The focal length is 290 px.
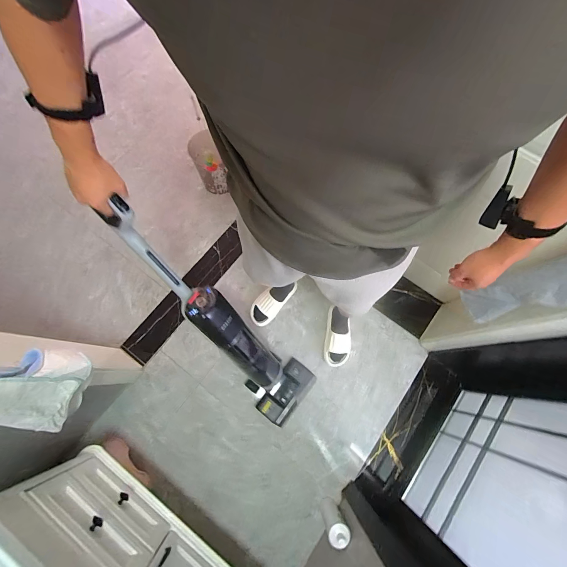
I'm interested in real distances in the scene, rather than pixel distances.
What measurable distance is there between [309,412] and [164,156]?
5.531 ft

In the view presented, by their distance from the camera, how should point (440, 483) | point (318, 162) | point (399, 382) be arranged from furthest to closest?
point (399, 382)
point (440, 483)
point (318, 162)

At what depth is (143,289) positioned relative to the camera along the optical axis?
1565mm

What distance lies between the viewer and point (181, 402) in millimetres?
1407

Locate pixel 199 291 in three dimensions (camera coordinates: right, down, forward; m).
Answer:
(-0.270, 0.025, 0.946)

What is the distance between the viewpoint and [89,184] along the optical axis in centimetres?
54.6

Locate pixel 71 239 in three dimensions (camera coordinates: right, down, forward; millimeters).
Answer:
(-1236, -257, 1716)

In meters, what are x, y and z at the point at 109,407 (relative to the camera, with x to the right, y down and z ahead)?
(-0.820, 0.584, 1.388)

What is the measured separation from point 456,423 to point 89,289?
1.884m

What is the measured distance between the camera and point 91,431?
1.331 m

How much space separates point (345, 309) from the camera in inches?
36.38

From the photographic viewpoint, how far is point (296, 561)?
1.205m

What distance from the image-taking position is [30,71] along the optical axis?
0.390 m

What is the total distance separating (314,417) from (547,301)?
1029 mm

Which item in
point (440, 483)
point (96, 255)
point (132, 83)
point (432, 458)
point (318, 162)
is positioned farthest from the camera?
point (132, 83)

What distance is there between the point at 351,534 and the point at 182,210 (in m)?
1.703

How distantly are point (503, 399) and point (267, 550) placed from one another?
3.641 ft

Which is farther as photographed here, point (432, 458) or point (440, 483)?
point (432, 458)

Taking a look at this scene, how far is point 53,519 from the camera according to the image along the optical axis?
719mm

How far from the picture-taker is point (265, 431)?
4.492 ft

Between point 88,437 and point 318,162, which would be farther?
point 88,437

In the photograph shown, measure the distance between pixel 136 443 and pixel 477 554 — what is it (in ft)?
4.375

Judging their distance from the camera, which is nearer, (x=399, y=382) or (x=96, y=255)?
(x=399, y=382)
